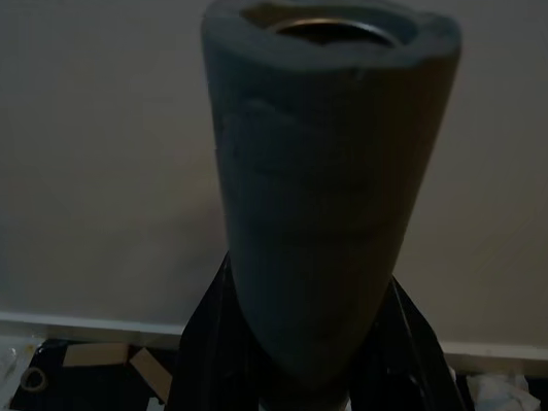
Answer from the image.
how far between point 198,320 and point 292,339
Report lengths in centimetres. Return JSON. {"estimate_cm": 1.7}
Is point 292,339 out past 4 cm from the camera? Return JSON. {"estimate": true}
Point 116,323 is how far from the camera (centimetres)? Return JSON. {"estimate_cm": 79.7}
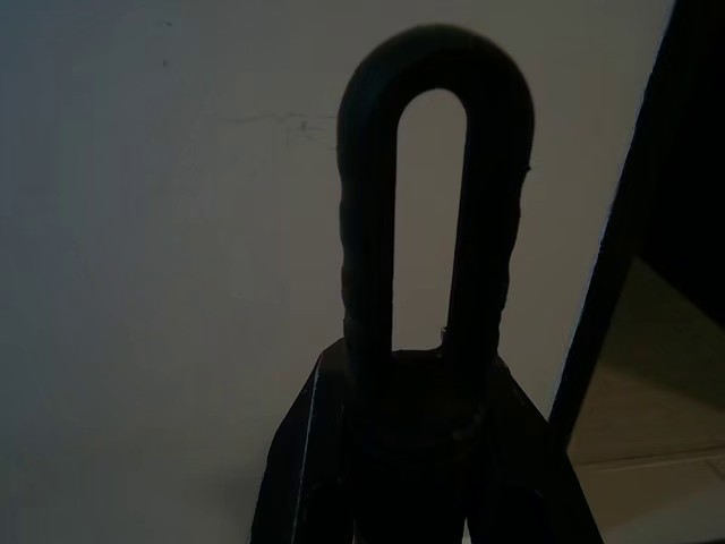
how far between point 90,119 and point 20,45
Report lengths in centimetres. Return JSON. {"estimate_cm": 4.7}
Is point 57,290 out past 20 cm from the camera? Return JSON. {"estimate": true}
Point 90,119 is how far from the camera (centimetres)? Return JSON. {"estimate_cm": 27.4}
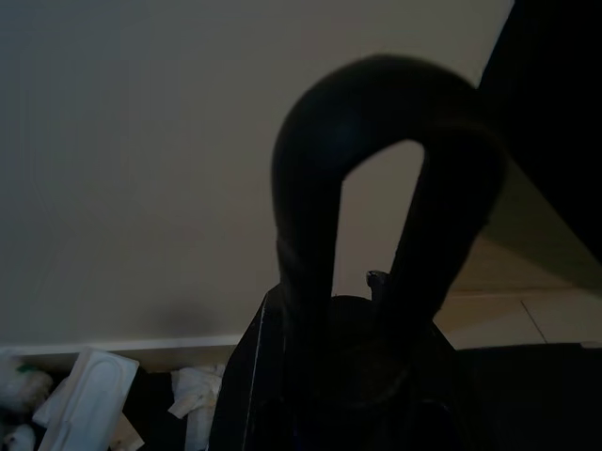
how far between point 155,178 and point 239,366
Report lengths in centimetres. Return JSON. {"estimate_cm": 38.0}
Is point 155,178 out past 20 cm from the camera? Return JSON. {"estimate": true}
Point 276,60 is how far from the camera (centimetres)? Return JSON. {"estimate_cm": 32.3}
